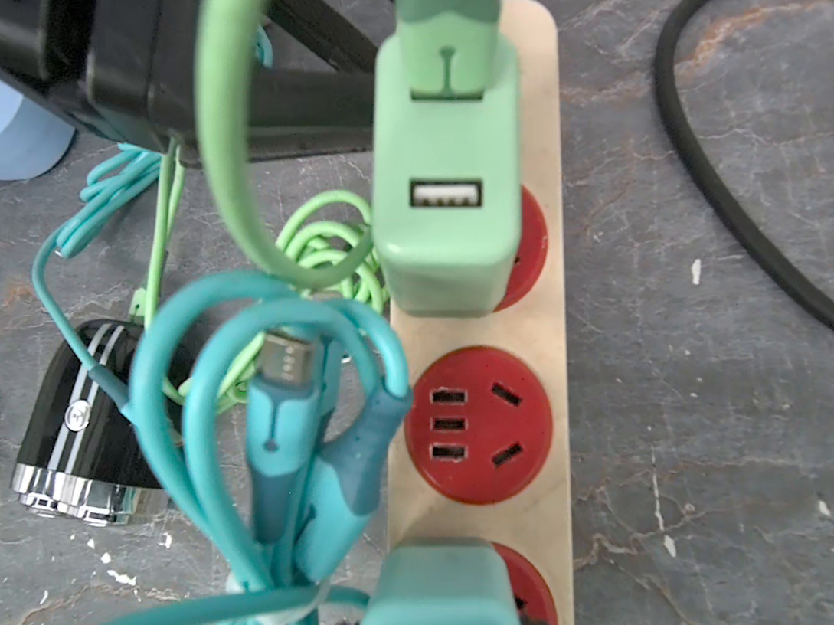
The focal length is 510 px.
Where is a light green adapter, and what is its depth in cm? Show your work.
Pixel: (446, 111)
Edge pixels: (375, 107), (518, 107)
Apparent size = 518 − 375 = 143 px
Actual size ≈ 2.3 cm
Distance = focal length × actual size ÷ apparent size = 510 × 2.3 ÷ 143 = 8.2 cm
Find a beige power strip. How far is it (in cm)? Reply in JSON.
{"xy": [502, 331], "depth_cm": 12.1}
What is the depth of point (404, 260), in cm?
8.5
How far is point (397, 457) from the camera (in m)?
0.117
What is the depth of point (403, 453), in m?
0.117
